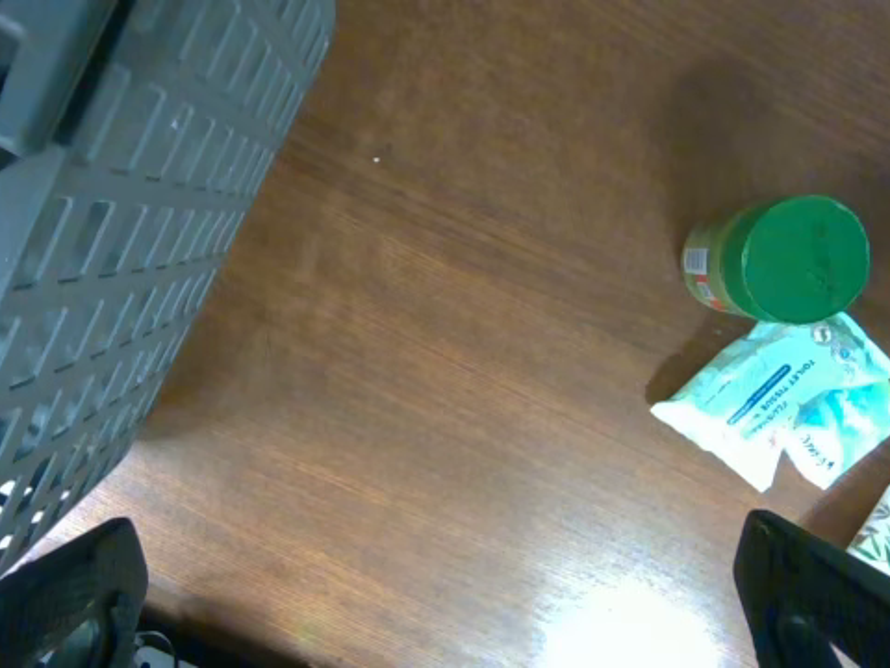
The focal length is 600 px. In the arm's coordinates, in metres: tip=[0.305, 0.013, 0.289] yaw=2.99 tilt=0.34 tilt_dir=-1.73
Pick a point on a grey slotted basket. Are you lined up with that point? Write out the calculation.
Grey slotted basket: pixel (86, 238)
Spot straight below the gripper: (443, 335)
Error right in the image ~ -0.109 m
Error up in the image ~ 0.052 m
Image right, in the arm's axes = (cos(yaw), sin(yaw)) = (cos(2.99), sin(2.99)) = (-0.989, 0.151)
Image up, in the arm's axes = (-sin(yaw), cos(yaw)) = (-0.151, -0.989)
Move = error right * image right + error up * image up = -0.109 * (-0.989, 0.151) + 0.052 * (-0.151, -0.989) = (0.100, -0.068) m
Target = tip + move = (0.305, 0.013) + (0.100, -0.068) = (0.405, -0.055) m
Distance to move = sqrt(0.100**2 + (-0.068)**2) = 0.121 m
Lined up (within 0.02 m)? 0.121 >= 0.02, so no
